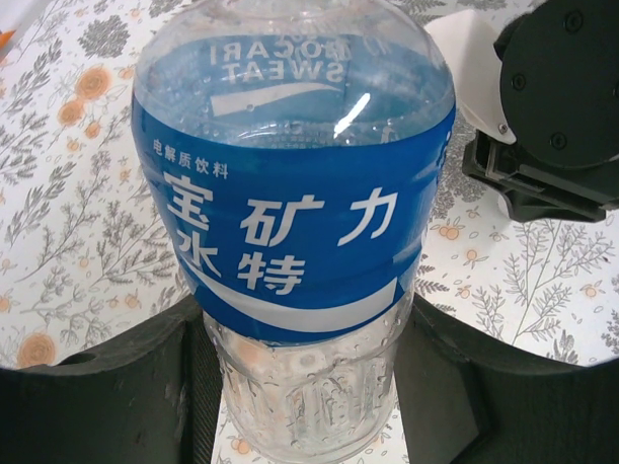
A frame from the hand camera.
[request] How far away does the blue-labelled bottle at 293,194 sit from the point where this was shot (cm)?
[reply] 6.2
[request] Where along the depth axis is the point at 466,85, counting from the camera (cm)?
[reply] 21.3
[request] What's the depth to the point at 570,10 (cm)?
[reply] 13.3
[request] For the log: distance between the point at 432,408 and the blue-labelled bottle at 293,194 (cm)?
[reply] 6.1
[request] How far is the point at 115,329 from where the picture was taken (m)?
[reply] 0.371
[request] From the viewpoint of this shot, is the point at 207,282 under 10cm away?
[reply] Yes.
